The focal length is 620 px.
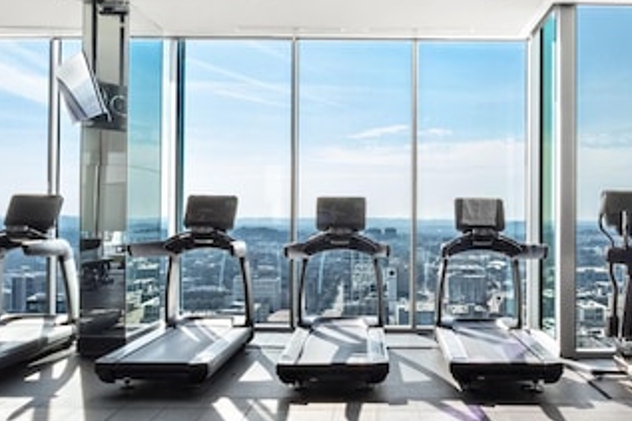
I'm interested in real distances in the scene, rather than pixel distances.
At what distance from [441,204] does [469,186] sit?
0.42m

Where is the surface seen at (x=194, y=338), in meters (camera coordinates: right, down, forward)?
(-1.17, 1.25, 6.20)

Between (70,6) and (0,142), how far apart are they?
227 centimetres

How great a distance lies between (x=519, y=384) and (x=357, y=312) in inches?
107

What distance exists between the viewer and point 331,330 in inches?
251

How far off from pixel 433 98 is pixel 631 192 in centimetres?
281

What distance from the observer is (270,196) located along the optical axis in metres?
7.77

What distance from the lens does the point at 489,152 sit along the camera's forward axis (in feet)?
24.8

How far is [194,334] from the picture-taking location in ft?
21.0

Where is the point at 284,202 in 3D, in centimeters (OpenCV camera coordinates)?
(-37, -10, 773)

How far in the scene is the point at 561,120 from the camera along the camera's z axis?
6.18 m

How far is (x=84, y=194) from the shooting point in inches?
256

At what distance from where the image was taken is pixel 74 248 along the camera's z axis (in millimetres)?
7802

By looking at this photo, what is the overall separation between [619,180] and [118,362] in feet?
17.1

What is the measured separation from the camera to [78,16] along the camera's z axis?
712cm

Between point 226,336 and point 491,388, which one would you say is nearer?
point 491,388

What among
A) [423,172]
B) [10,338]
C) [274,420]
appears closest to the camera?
[274,420]

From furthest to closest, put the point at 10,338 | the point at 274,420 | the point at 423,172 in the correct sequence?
the point at 423,172 → the point at 10,338 → the point at 274,420

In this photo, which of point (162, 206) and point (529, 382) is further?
point (162, 206)

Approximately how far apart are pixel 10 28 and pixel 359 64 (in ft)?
13.6

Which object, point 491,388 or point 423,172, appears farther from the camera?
point 423,172

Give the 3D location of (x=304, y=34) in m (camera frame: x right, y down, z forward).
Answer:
(-0.12, -2.15, 7.55)

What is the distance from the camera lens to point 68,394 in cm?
524
